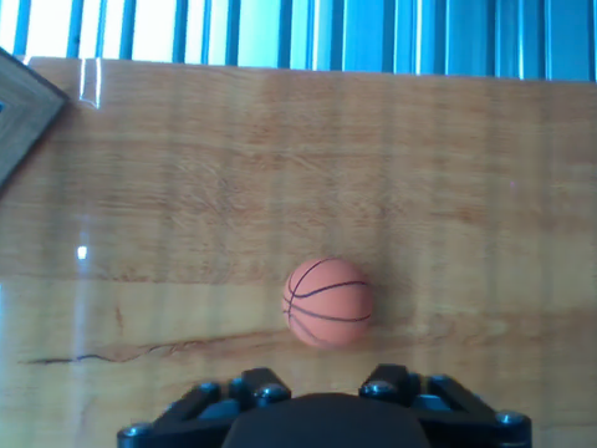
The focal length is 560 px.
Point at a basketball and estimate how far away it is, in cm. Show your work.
Position in the image: (326, 304)
Edges: (282, 303), (372, 303)
Span in the image = 372 - 282 = 90 px
True span ≈ 5.8 cm
Distance = focal length × true span / span in the image = 560 × 5.8 / 90 = 36.1 cm
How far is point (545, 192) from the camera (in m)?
0.419
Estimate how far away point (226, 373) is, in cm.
39.6
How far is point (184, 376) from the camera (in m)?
0.395
